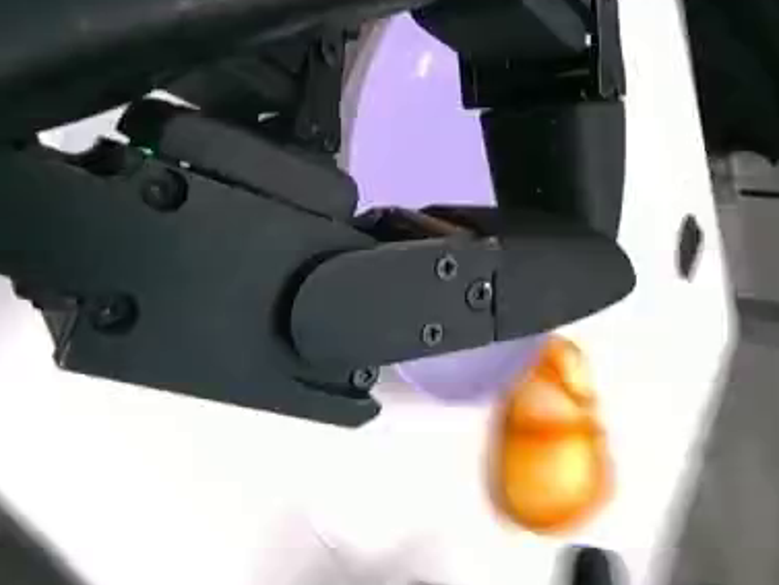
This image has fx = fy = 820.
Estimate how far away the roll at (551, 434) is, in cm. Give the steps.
Actual size ≈ 6.1 cm
Endpoints: (494, 443), (602, 427)
Size in pixels = √((602 - 494)² + (443 - 427)²) = 109 px
Depth = focal length × actual size / size in pixels = 820 × 6.1 / 109 = 45.9 cm
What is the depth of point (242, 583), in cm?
28.4
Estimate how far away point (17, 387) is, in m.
0.21
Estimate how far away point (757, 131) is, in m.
0.96
